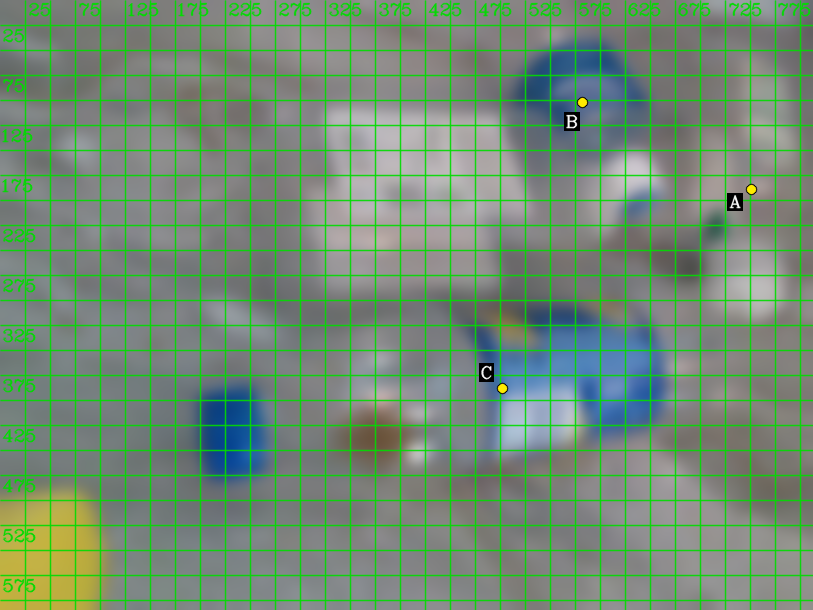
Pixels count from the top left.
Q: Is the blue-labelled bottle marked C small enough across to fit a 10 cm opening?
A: Yep
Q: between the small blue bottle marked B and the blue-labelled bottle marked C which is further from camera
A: small blue bottle
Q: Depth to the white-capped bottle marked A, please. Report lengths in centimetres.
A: 44.6
